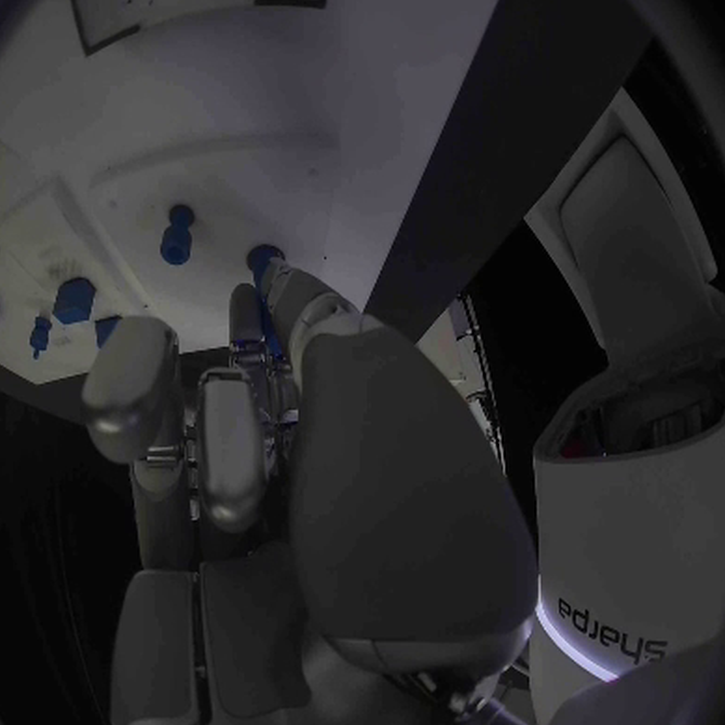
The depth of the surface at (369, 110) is 8.2 cm.
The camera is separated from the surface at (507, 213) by 15.5 cm.
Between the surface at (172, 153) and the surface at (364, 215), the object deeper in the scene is the surface at (364, 215).
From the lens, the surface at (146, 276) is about 10.8 cm away.
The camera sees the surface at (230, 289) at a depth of 14.6 cm.
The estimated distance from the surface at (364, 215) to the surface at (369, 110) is 5.1 cm.
